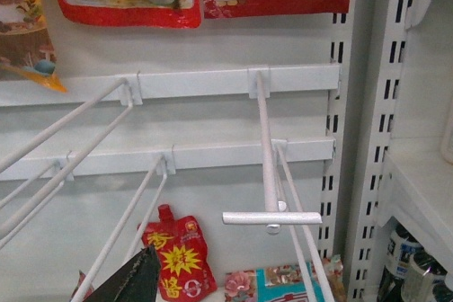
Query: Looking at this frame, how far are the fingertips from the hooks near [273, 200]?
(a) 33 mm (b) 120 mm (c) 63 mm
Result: c
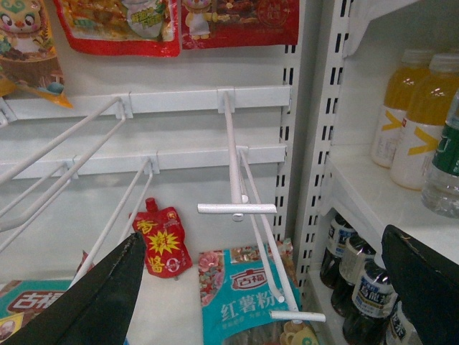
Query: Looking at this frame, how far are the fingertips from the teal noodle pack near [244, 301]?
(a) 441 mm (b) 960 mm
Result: a
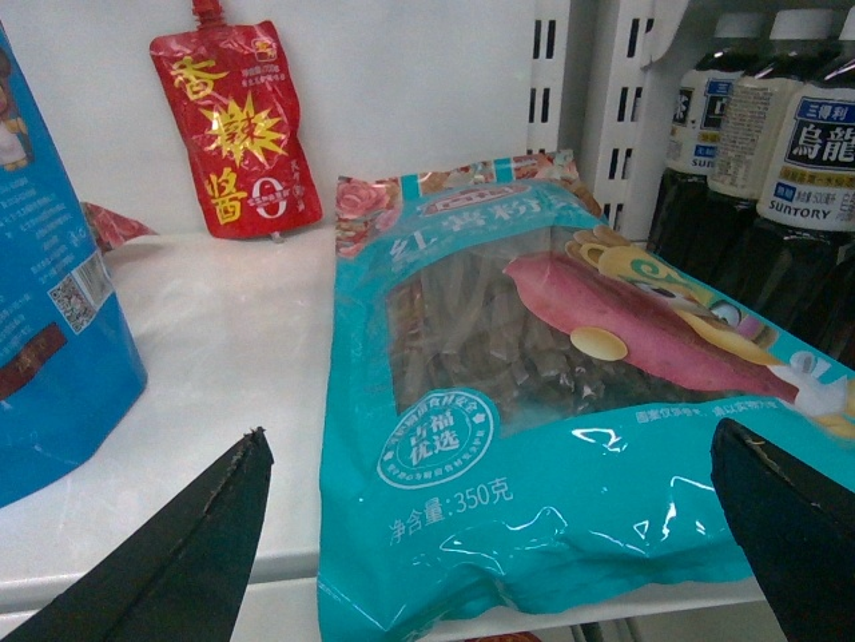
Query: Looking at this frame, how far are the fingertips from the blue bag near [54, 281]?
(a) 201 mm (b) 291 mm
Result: a
